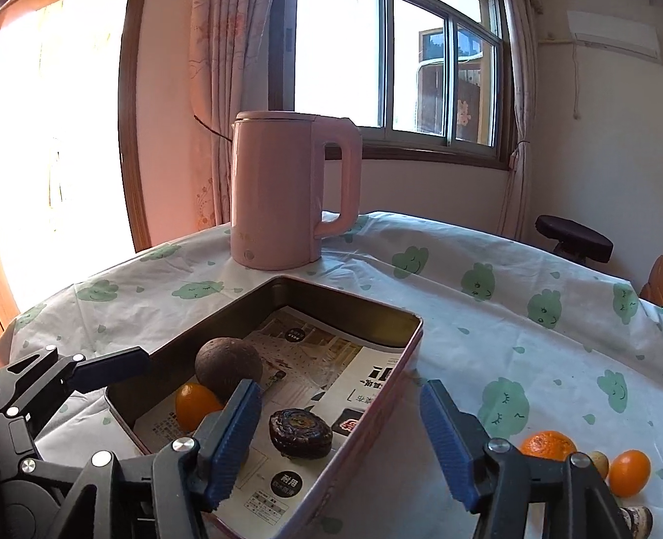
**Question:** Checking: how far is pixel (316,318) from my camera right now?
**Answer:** Looks like 12 in.

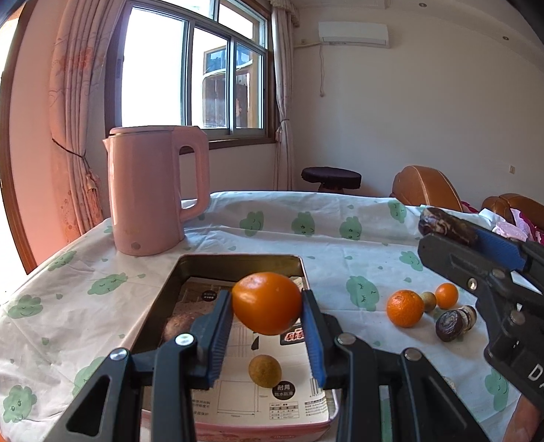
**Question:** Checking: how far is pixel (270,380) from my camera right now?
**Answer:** Looks like 6 in.

